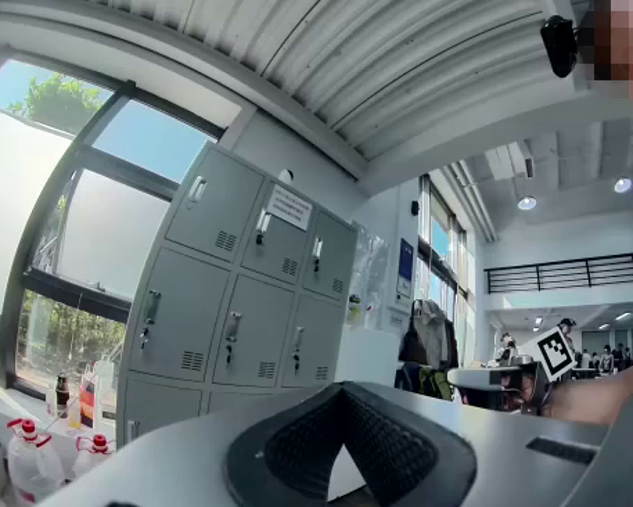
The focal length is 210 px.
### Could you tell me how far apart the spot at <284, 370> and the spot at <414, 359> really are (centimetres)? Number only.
178.2

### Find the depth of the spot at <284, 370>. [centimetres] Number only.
78.8

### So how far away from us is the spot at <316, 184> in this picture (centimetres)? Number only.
173.3

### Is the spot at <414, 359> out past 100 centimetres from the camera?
Yep.

